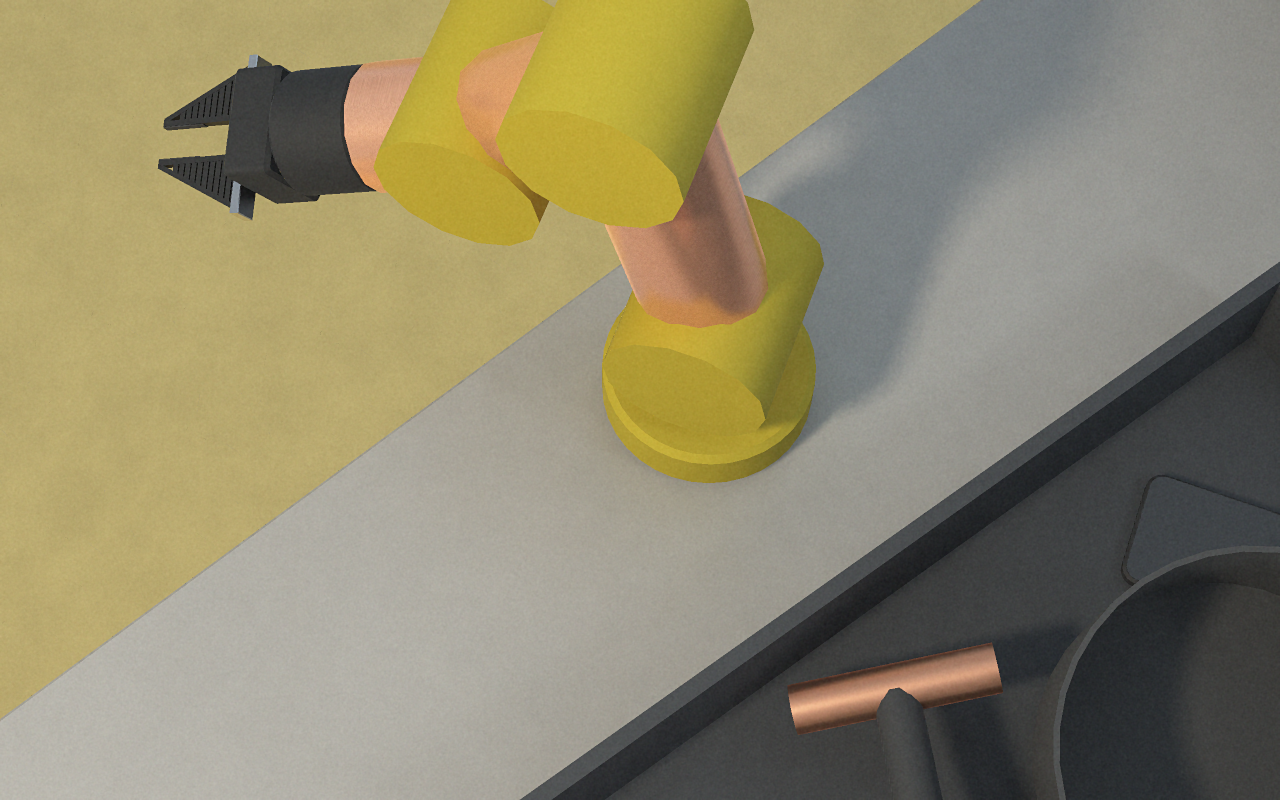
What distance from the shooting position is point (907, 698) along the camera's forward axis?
1.247 meters

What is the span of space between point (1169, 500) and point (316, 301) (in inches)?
43.96

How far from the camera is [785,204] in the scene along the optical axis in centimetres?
144.9

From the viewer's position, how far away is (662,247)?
118.8cm

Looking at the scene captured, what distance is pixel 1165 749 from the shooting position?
49.52 inches

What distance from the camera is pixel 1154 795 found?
1.254 metres

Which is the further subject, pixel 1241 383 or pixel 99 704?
pixel 1241 383

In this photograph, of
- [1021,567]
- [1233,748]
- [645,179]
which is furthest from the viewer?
[1021,567]

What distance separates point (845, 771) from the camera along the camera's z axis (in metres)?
1.297

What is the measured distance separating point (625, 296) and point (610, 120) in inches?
14.04

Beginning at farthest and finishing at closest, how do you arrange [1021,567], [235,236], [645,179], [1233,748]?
[235,236] > [1021,567] > [1233,748] > [645,179]

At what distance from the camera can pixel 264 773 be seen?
129.5cm

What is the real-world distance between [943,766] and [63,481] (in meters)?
1.144

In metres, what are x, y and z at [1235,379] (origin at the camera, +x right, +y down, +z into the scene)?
(0.349, -0.012, 1.401)

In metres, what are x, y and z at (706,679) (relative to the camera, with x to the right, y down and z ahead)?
(0.035, 0.145, 1.243)

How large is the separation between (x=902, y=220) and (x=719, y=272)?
26.0 centimetres

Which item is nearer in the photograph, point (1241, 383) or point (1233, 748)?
point (1233, 748)

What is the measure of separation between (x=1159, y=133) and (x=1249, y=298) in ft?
0.564

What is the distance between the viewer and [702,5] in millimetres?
1106

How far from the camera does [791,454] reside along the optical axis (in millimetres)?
1379

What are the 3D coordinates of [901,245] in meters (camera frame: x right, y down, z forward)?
(0.157, -0.093, 1.439)

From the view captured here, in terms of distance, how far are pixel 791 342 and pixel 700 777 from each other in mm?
241

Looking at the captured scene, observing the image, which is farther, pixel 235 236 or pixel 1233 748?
pixel 235 236
